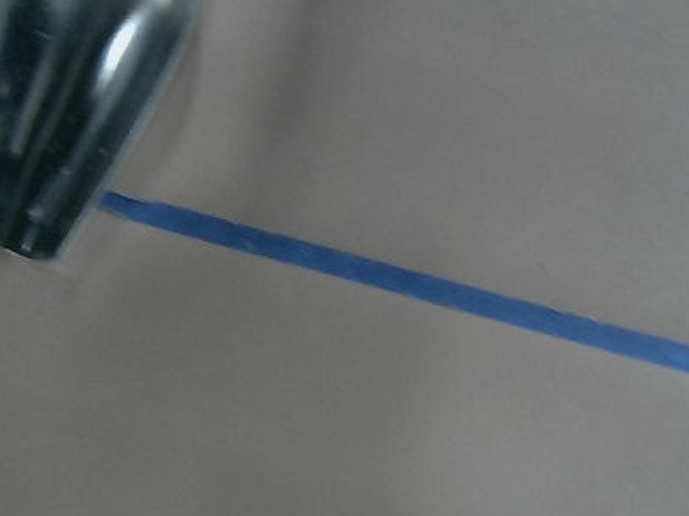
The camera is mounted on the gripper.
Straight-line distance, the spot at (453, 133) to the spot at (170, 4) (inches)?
4.3 in
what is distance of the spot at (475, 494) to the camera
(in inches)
11.6 in
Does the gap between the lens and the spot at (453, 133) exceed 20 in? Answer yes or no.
no
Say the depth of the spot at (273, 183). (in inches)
11.8 in
